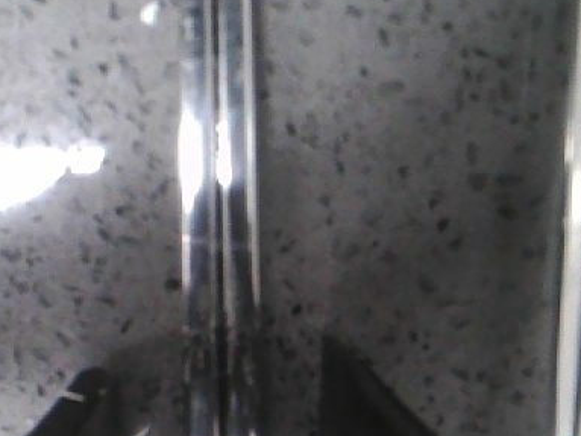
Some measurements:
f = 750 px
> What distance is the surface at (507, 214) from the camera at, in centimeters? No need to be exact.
12 centimeters.
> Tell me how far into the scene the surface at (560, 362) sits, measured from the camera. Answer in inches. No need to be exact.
5 inches.
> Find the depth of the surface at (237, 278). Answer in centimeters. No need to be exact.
12 centimeters.
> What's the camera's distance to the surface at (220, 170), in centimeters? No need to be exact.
11 centimeters.
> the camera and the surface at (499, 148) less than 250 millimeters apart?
Yes.
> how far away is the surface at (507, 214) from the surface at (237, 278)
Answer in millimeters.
43 millimeters.
